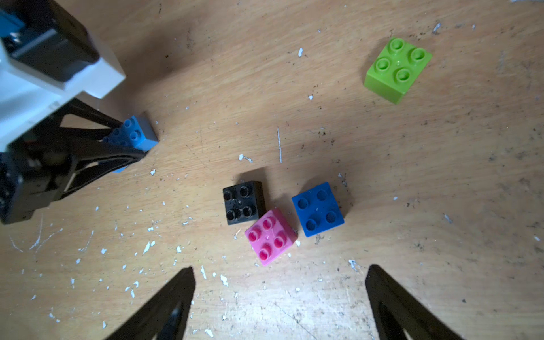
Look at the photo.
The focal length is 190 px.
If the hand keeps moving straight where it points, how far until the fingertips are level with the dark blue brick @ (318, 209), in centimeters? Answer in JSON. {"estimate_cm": 5.6}
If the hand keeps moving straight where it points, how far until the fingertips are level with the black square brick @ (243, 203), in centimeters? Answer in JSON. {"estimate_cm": 7.4}
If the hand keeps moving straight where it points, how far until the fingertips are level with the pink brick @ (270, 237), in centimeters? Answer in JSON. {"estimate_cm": 5.4}
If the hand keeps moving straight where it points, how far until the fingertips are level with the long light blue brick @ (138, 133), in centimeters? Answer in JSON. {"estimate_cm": 14.5}
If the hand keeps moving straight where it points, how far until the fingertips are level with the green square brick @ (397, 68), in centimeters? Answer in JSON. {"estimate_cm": 9.4}
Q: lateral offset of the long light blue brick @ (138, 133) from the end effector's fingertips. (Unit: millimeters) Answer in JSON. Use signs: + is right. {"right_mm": -155}
